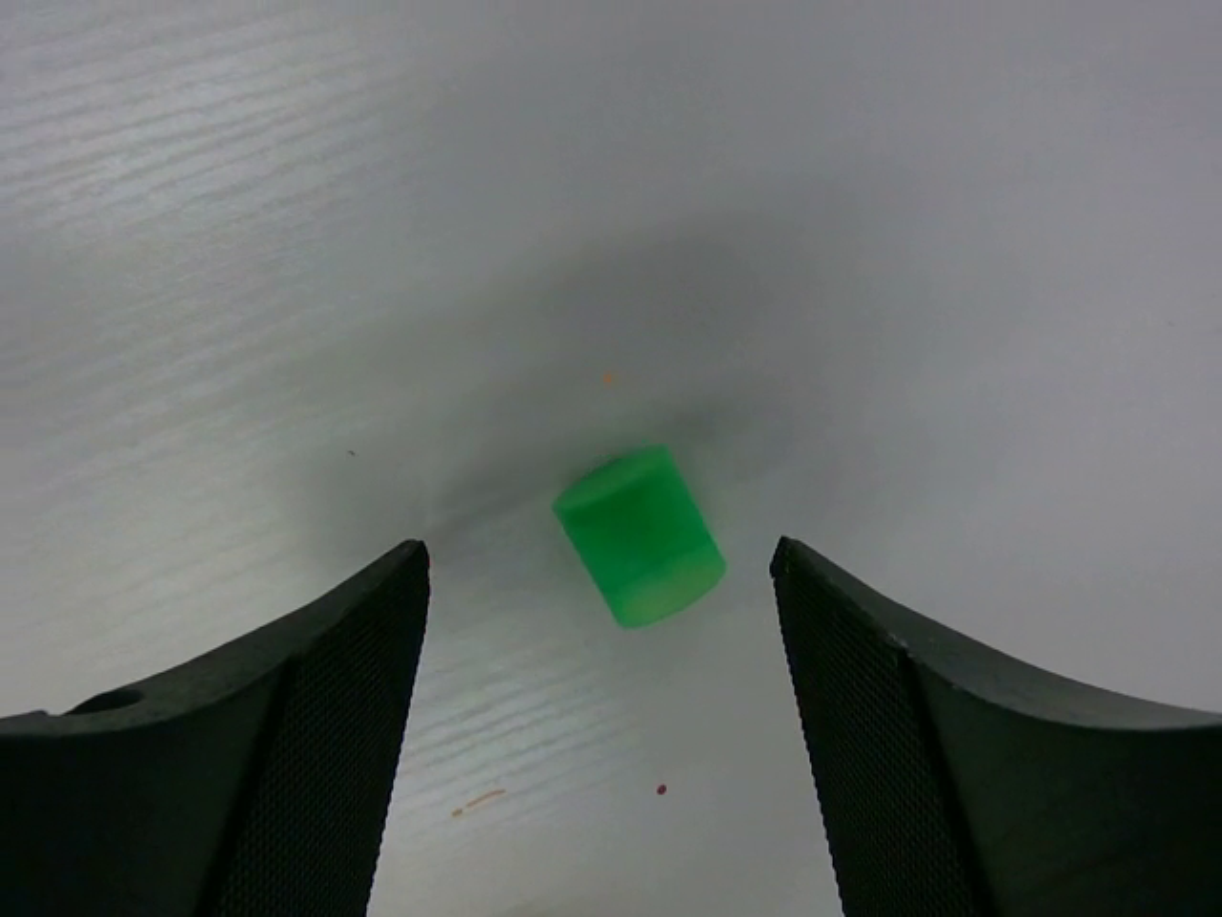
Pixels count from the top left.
Query: What gripper opening do I need for the green cap at pixel (631, 516) in meters? Leave out the unit.
Result: 0.025
Query: how far away is the green cap at pixel (631, 516) from the camera in this shot
Report lengths in meters. Leave out the unit.
Result: 0.149
